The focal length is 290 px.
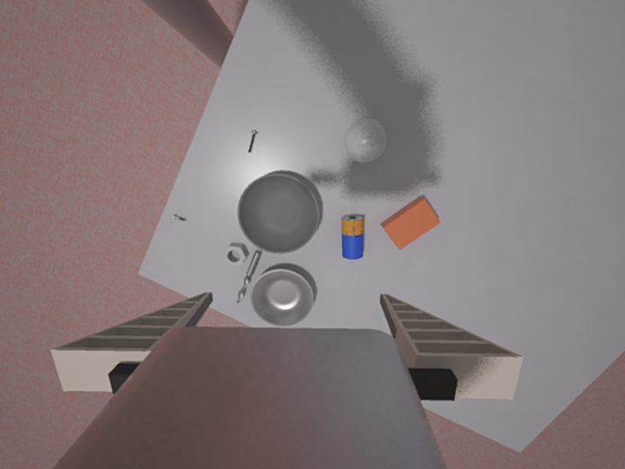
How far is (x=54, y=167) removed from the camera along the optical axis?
112.5 centimetres

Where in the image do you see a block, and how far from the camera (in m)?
(410, 222), 0.424 m

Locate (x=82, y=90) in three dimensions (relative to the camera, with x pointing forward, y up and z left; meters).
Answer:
(1.047, 0.524, 0.841)

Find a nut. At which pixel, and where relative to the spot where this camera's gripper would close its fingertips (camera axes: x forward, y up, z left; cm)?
(233,260), offset (31.1, -0.8, 11.9)

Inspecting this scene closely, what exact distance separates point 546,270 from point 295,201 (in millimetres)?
425

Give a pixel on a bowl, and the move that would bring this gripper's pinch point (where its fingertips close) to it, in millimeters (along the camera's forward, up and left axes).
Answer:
[278, 213], offset (294, 66, 44)

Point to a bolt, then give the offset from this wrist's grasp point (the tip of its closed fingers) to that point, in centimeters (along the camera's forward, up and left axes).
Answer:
(252, 141), offset (26.3, 16.7, 7.8)

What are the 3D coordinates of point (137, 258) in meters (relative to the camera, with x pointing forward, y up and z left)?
(1.231, -0.102, 0.751)

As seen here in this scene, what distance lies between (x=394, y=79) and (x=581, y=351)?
57.3 cm

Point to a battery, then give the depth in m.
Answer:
[352, 237], 0.423 m

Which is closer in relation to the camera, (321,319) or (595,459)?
(321,319)

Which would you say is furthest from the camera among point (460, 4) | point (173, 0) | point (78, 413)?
point (78, 413)

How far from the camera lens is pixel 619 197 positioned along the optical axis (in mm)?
435

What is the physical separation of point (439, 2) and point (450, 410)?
0.673m

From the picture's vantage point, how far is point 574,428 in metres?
1.473

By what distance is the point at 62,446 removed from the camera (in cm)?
154.6

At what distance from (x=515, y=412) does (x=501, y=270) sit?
0.309 meters

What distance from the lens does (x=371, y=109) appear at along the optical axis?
1.326 feet

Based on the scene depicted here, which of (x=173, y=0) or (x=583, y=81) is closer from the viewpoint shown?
(x=583, y=81)

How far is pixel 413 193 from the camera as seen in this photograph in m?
0.437

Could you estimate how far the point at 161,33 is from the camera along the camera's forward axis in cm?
99.2

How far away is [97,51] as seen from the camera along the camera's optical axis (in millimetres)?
1010
